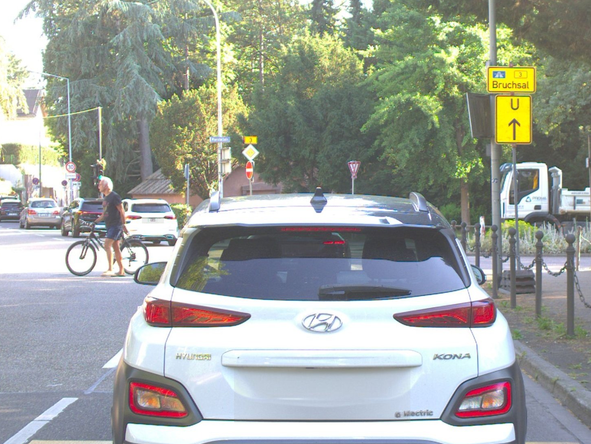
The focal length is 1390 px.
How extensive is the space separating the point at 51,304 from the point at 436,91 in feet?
129

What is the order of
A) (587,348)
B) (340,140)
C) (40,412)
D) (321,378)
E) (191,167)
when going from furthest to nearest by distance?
(191,167) > (340,140) > (587,348) > (40,412) > (321,378)

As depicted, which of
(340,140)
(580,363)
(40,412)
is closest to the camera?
(40,412)

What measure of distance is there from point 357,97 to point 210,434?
177ft

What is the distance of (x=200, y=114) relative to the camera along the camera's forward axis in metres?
68.0

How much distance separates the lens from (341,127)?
194 ft

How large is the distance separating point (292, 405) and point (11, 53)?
30.2 m

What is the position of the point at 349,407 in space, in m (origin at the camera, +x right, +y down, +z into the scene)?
(0.21, 0.72, 5.41)

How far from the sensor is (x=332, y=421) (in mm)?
5426

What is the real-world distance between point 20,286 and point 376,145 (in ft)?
123

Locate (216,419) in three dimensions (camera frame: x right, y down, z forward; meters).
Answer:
(-0.31, 0.76, 5.42)

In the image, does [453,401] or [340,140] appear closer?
[453,401]

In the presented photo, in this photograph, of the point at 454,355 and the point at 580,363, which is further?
the point at 580,363

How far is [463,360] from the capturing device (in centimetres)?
547

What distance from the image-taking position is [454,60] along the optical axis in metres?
56.3

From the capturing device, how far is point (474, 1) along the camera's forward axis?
24475 millimetres

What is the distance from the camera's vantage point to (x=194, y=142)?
66.0 m

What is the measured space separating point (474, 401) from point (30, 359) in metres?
8.60

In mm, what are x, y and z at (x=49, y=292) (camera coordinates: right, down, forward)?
(-3869, 1097, 21967)

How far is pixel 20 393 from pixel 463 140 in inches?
1874

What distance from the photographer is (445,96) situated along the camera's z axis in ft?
183

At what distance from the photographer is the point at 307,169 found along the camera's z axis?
2417 inches

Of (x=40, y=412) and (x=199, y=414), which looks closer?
(x=199, y=414)
